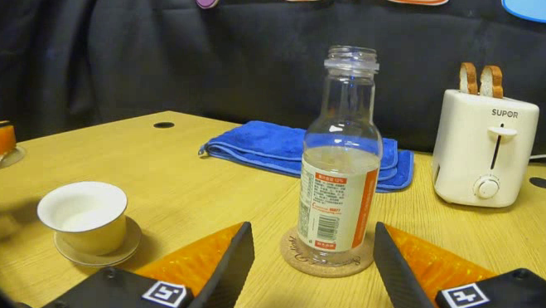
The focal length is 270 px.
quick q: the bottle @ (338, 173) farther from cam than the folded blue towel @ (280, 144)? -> no
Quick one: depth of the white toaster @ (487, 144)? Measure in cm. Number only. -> 23.7
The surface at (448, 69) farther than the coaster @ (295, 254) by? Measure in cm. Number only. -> 17.9
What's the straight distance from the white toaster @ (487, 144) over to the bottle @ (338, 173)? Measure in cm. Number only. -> 21.8
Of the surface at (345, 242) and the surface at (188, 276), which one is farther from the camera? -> surface at (345, 242)
